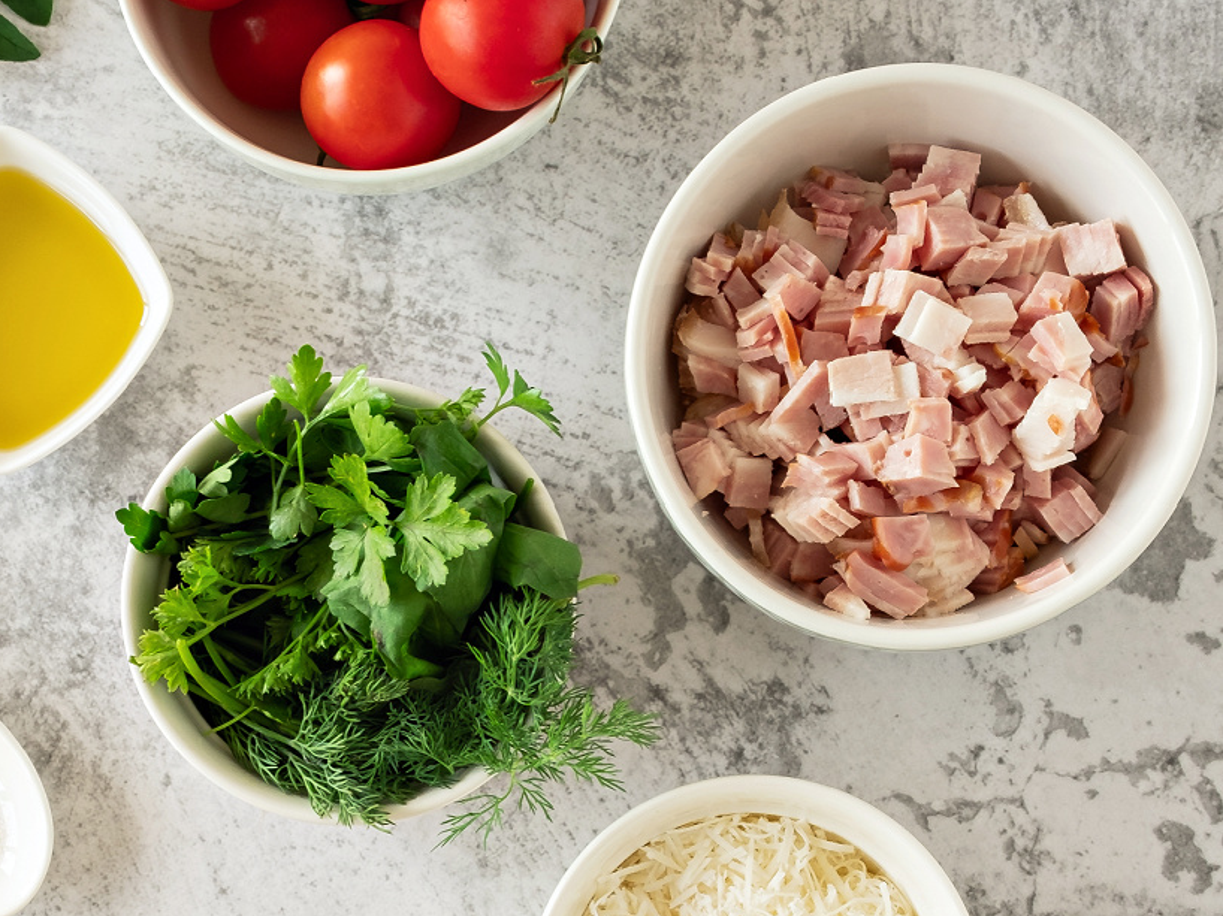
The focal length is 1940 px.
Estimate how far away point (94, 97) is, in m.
0.545
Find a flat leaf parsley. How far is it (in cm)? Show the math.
Position in the image: (376, 608)
Edges: (225, 458), (618, 785)
Size in the image = sqrt((618 - 225)**2 + (785 - 458)**2) = 511 px
Physical size ~ 12.5 cm
Depth = focal length * physical size / size in the image = 1940 * 12.5 / 511 = 47.5 cm
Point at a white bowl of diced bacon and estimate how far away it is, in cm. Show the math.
Position in the image: (918, 354)
Edges: (661, 495), (1183, 220)
Size in the image = sqrt((1183 - 661)**2 + (495 - 220)**2) = 590 px
Physical size ~ 14.8 cm
Depth = focal length * physical size / size in the image = 1940 * 14.8 / 590 = 48.7 cm
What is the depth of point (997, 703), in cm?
54.4
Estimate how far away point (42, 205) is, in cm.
53.3
